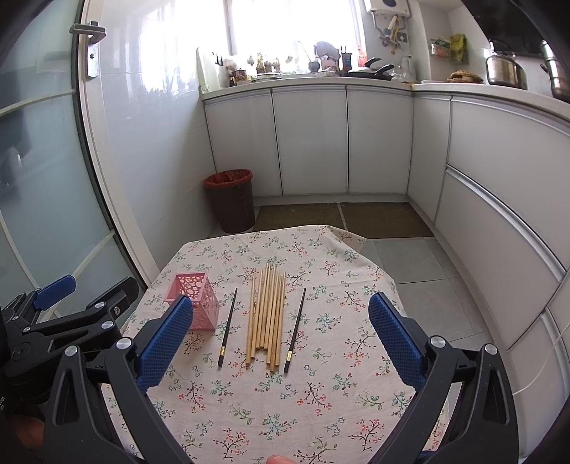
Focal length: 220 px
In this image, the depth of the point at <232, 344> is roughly 37.7 cm.
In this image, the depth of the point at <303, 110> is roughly 103.9 cm.
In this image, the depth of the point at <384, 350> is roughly 32.4 cm.
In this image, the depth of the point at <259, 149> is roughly 119.3 cm.
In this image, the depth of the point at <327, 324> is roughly 39.5 cm.
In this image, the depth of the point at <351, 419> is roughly 23.3 cm.
